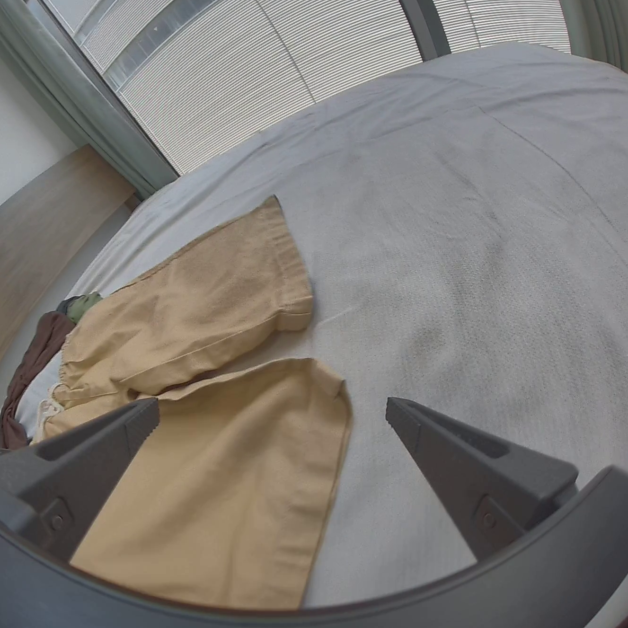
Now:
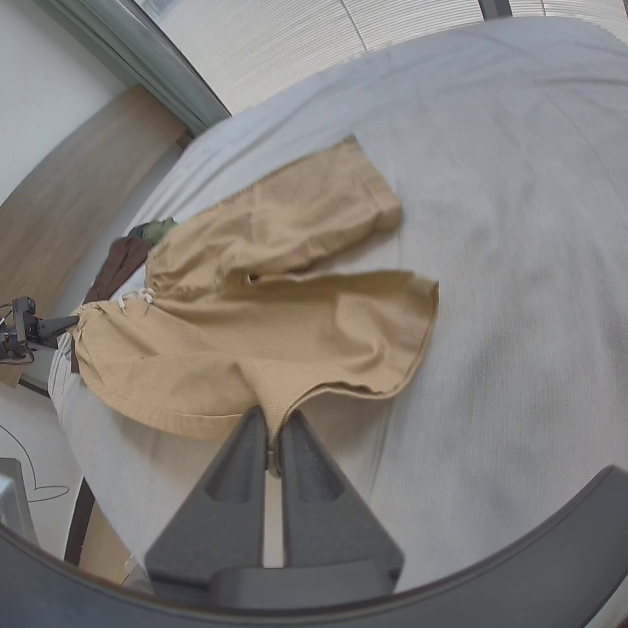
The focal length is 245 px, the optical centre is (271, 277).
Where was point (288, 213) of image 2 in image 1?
[192, 299]
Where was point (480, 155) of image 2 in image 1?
[423, 208]
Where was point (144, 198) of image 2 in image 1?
[86, 264]
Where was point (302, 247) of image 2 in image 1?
[182, 359]
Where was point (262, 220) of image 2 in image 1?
[165, 308]
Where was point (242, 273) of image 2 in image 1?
[121, 388]
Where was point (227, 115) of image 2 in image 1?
[176, 178]
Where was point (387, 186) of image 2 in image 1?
[302, 263]
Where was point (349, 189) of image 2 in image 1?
[256, 270]
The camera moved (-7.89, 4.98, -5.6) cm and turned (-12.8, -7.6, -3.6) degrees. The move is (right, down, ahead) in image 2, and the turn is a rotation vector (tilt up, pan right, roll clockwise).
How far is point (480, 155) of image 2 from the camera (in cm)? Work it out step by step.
Same point in image 1: (423, 208)
Lens distortion: too large to triangulate
Depth by eye: about 20.9 cm
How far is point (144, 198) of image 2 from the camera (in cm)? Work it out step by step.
Same point in image 1: (86, 264)
Lens distortion: too large to triangulate
Depth by eye: about 108.3 cm
